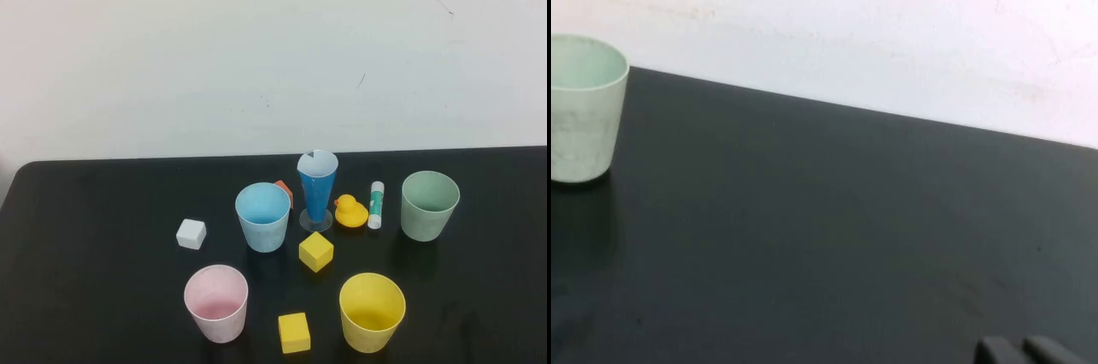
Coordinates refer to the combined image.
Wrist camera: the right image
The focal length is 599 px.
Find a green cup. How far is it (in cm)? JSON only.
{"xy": [567, 103], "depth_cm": 39.9}
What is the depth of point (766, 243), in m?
0.45
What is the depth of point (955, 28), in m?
0.60
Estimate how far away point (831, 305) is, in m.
0.42
